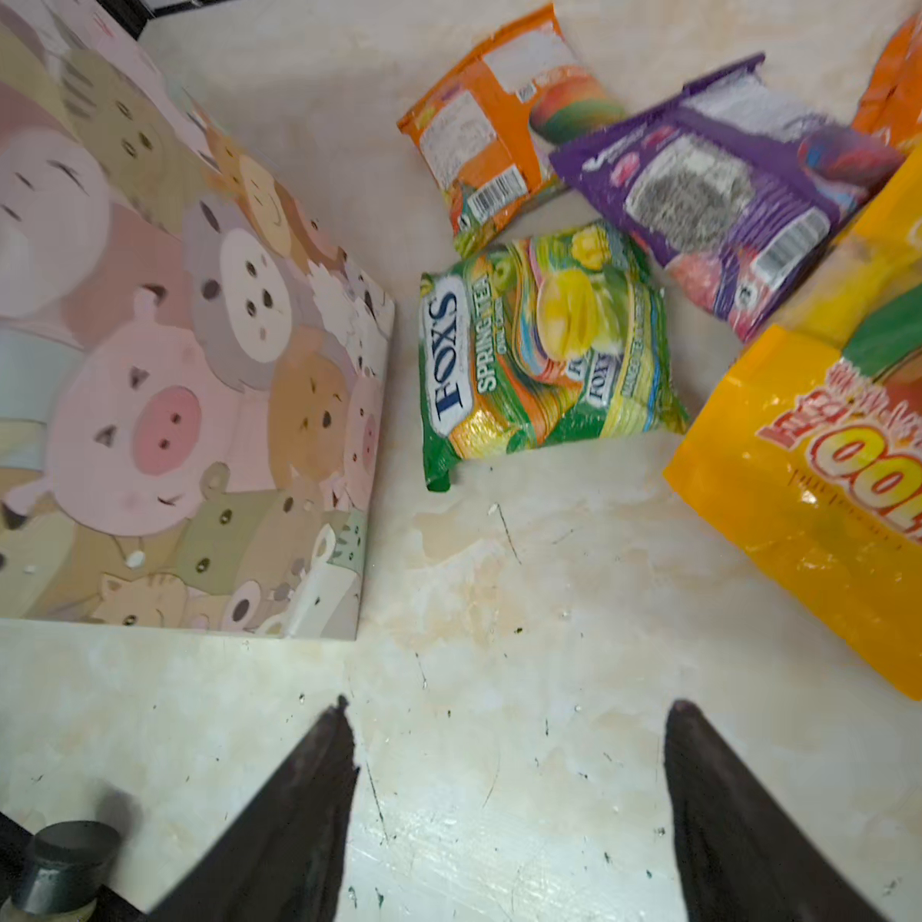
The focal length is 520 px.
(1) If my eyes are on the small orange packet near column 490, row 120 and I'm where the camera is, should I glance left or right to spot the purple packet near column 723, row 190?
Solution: right
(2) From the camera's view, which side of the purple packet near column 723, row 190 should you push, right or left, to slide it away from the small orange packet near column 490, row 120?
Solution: left
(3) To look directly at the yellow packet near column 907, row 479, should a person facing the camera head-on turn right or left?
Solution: left
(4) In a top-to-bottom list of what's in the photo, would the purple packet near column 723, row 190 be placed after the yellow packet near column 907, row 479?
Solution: no
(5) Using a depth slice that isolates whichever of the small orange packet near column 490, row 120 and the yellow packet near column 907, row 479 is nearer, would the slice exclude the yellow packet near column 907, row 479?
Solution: no
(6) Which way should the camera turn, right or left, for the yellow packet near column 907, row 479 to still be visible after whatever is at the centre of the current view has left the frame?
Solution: right
